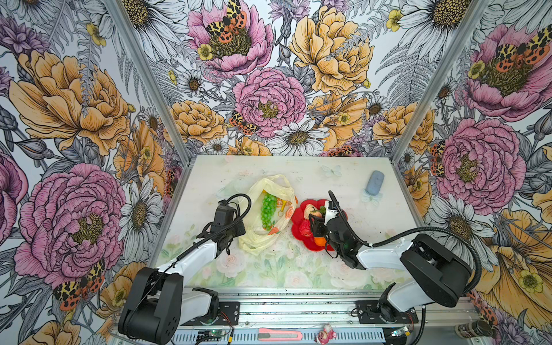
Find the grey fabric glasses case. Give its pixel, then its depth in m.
(374, 185), 1.087 m
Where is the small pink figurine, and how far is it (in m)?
(324, 336), 0.690 m
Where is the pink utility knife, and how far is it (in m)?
(264, 334), 0.707 m
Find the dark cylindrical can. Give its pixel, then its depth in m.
(476, 328), 0.643 m
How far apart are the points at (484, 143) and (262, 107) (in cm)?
85.3
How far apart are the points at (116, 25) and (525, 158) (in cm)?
133.3
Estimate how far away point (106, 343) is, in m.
0.703
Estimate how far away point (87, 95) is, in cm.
63.2
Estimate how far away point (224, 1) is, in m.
0.737
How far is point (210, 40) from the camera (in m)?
0.822
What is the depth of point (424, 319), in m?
0.709
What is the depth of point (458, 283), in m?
0.446
